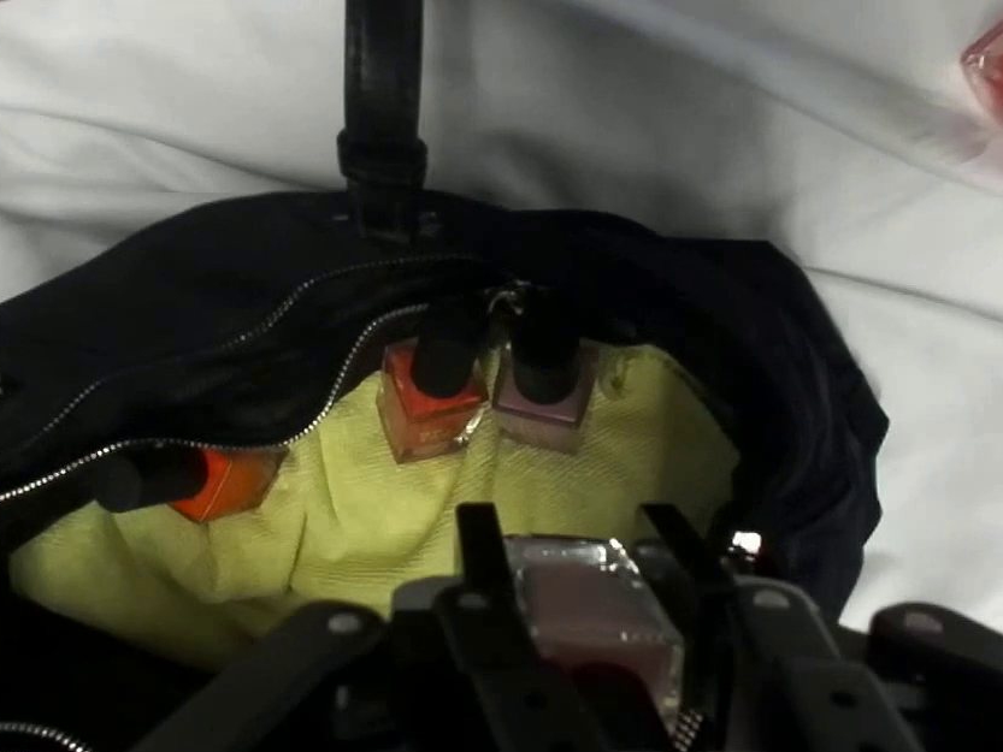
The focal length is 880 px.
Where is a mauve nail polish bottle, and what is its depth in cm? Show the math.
Pixel: (542, 395)
Opposite edges: (501, 364), (593, 385)
Size in pixels = sqrt((593 - 501)^2 + (385 - 364)^2) = 94 px
Physical size ≈ 2.7 cm
Depth = focal length * physical size / size in pixels = 880 * 2.7 / 94 = 25.3 cm
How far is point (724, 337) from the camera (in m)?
0.204
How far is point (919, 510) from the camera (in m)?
0.336
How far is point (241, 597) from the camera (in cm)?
32.0
